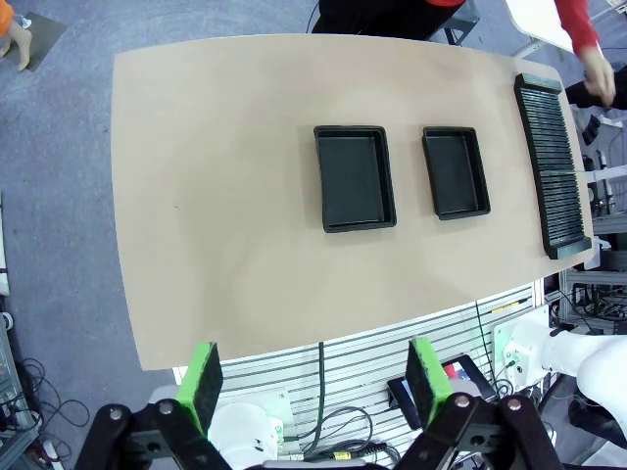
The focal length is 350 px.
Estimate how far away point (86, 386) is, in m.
1.263
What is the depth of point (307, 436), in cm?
73.0
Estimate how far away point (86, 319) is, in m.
1.278
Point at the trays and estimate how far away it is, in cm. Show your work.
Pixel: (355, 177)
Endpoints: (350, 126), (360, 229)
Size in pixels = sqrt((360 - 350)**2 + (229 - 126)**2) = 103 px
Real size ~ 19.1 cm
Distance = focal length * real size / size in pixels = 350 * 19.1 / 103 = 64.9 cm
